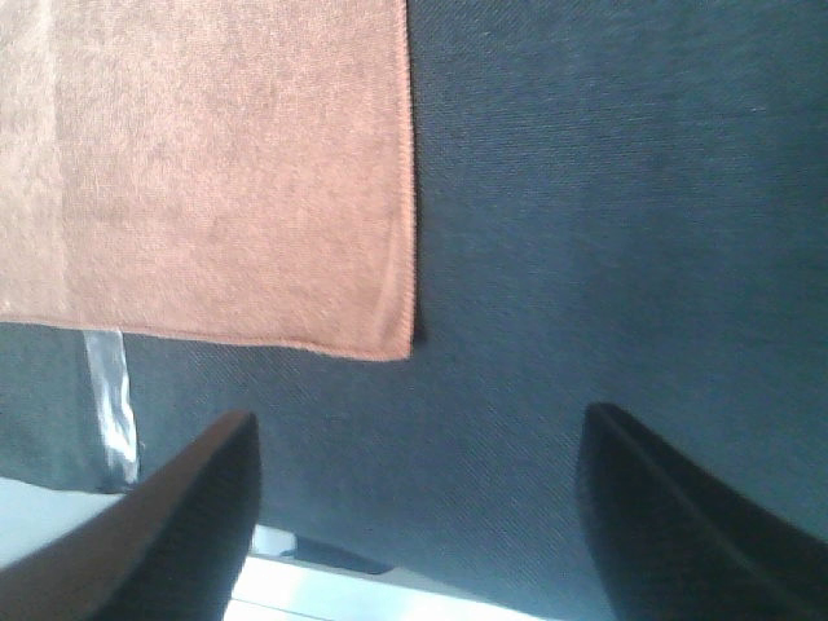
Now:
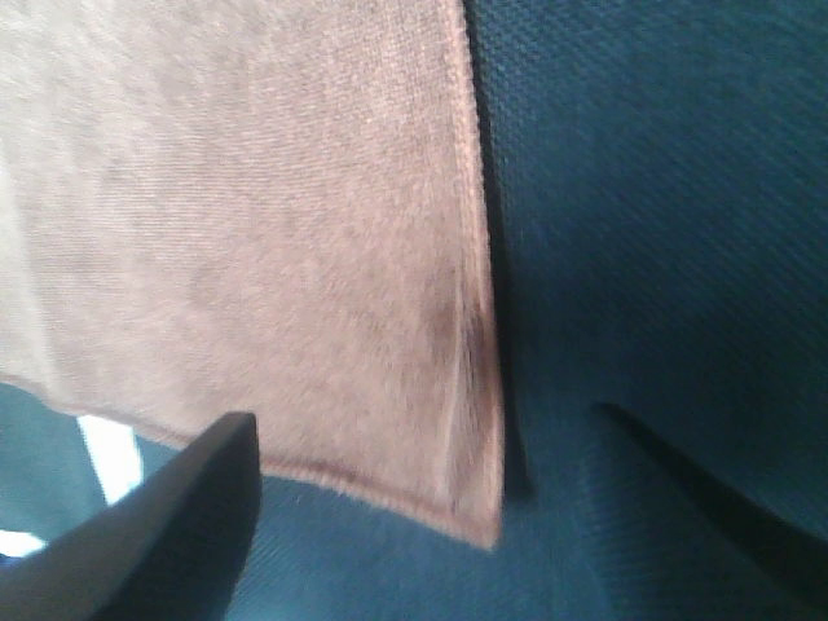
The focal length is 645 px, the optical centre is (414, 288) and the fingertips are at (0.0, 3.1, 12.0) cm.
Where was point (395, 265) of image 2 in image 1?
[357, 212]
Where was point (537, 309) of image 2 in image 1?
[438, 233]
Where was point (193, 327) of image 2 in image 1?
[207, 257]
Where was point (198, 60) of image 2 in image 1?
[240, 88]
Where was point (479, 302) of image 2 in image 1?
[406, 229]
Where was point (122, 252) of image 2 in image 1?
[155, 206]
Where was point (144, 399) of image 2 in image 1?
[154, 311]
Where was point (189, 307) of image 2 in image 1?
[206, 243]
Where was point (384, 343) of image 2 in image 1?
[345, 259]
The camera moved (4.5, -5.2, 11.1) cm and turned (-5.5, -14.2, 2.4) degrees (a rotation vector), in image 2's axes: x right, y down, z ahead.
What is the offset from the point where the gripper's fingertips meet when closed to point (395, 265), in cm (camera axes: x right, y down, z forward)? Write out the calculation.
Same point in image 1: (357, 212)
Lens distortion: small
Without the rotation = (357, 212) rotated by (5.5, 14.2, -2.4) degrees = (514, 146)
Disparity in x = 514 − 395 = 119 px
Pixels from centre = 514 − 414 = 100 px
Depth = (focal length × move right − pixels from centre × move ahead) / disparity = (645 × 4.5 − 100 × 11.1) / 119 = (2902.5 − 1110) / 119 = 1792.5 / 119 = 15.1 cm
Right of the camera = (x − centre x) × depth / focal length = (395 − 414) × 15.1 / 645 = -0.4 cm
Down from the camera = (y − centre y) × depth / focal length = (265 − 288) × 15.1 / 645 = -0.5 cm
Offset = (right, down, depth) − fingertips = (-0.4, -0.5, 15.1) − (0.0, 3.1, 12.0) = (-0.4, -3.6, 3.1) cm
Between the fingers? no
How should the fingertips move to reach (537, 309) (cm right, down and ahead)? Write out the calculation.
Same point in image 1: (438, 233)
Lens distortion: small
Without the rotation = (438, 233) rotated by (5.5, 14.2, -2.4) degrees = (601, 162)
Disparity in y = 162 − 309 = -147 px
Pixels from centre = 162 − 288 = -126 px
Depth = (focal length × move down − pixels from centre × move ahead) / disparity = (645 × (-5.2) − (-126) × 11.1) / (-147) = (-3354 − (-1398.6)) / (-147) = -1955.4 / (-147) = 13.3 cm
Right of the camera = (x − centre x) × depth / focal length = (537 − 414) × 13.3 / 645 = 2.5 cm
Down from the camera = (y − centre y) × depth / focal length = (309 − 288) × 13.3 / 645 = 0.4 cm
Offset = (right, down, depth) − fingertips = (2.5, 0.4, 13.3) − (0.0, 3.1, 12.0) = (2.5, -2.7, 1.3) cm
Between the fingers? no
